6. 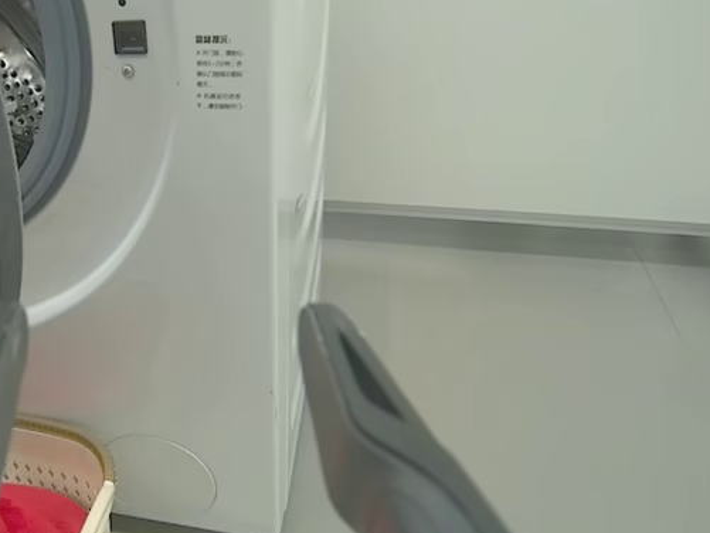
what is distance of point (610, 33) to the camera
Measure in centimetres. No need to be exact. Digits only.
106
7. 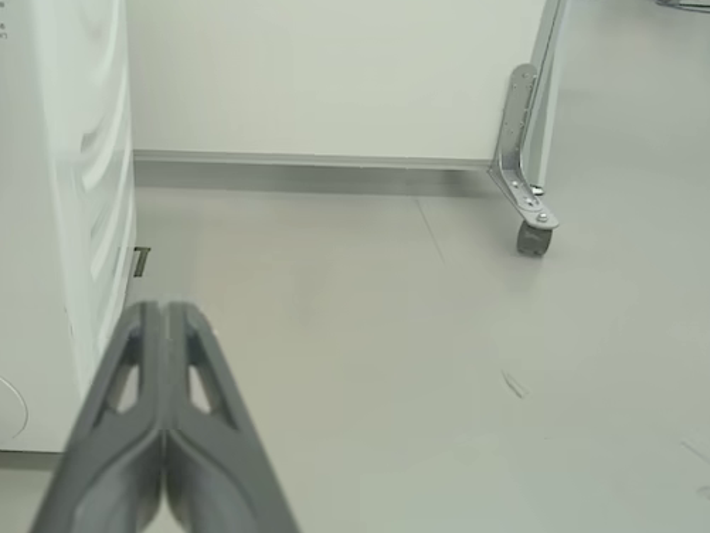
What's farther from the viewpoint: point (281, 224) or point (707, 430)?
point (281, 224)
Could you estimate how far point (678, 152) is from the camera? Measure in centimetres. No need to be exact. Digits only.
154
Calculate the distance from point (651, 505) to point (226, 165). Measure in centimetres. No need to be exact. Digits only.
88
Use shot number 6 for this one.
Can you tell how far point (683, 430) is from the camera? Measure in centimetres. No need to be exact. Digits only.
86
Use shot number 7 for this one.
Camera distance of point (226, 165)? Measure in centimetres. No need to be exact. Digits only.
133
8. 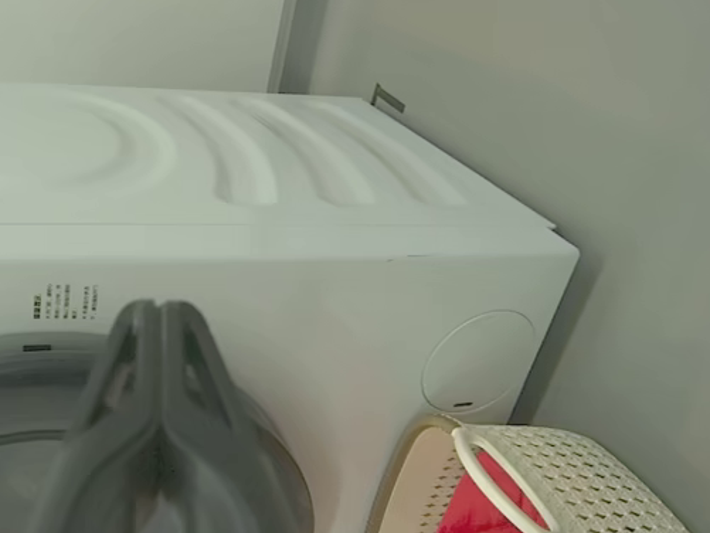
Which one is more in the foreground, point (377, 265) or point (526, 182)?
point (377, 265)
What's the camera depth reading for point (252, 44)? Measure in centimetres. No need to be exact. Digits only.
110
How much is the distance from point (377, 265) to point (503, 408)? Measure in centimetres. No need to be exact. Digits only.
20
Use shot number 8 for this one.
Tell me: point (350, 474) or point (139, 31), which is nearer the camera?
point (350, 474)
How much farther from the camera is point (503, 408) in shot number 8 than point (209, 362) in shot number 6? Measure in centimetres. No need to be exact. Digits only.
12
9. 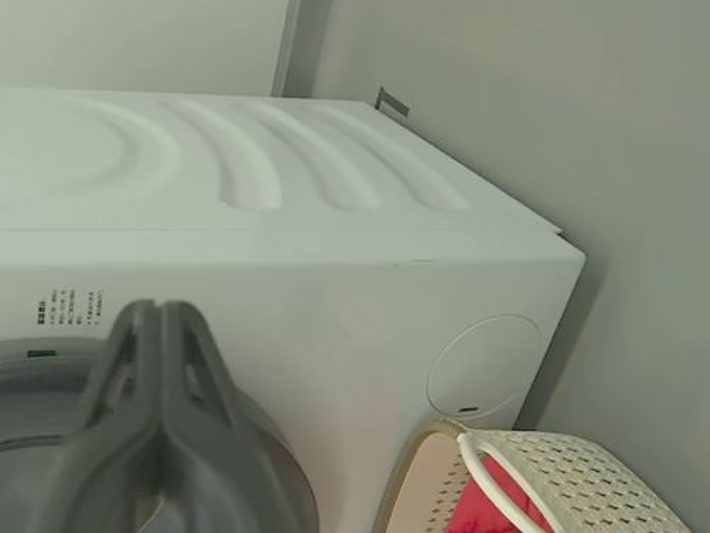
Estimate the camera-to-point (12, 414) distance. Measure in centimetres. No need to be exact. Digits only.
47
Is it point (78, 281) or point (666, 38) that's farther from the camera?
point (666, 38)
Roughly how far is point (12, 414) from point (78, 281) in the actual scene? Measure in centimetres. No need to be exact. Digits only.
12
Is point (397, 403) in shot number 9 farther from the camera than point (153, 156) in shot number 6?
Yes.
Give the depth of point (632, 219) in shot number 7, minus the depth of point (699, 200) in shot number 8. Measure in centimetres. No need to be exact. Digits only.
66
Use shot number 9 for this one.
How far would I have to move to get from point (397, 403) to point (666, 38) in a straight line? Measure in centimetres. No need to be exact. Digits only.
35
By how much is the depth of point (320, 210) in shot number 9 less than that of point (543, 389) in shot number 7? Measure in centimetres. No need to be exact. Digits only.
25
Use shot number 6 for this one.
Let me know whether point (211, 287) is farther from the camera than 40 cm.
Yes.
